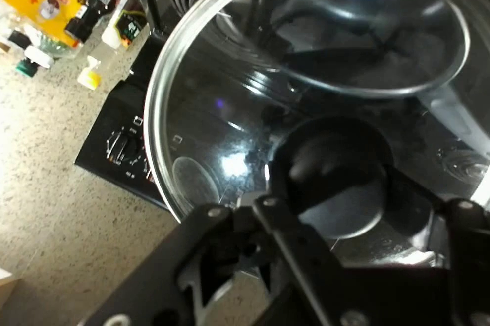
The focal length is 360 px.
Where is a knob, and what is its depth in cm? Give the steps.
Pixel: (123, 144)
Endpoints: (106, 142), (135, 155)
Span in the image = sqrt((135 - 106)**2 + (155 - 142)**2) = 32 px
Physical span ~ 5.4 cm
Depth = focal length * physical span / span in the image = 360 * 5.4 / 32 = 60.8 cm
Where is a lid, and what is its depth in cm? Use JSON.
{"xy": [87, 77], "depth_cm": 68.5}
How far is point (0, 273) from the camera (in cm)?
69.2
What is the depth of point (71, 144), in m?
0.758
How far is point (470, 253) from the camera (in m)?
0.092
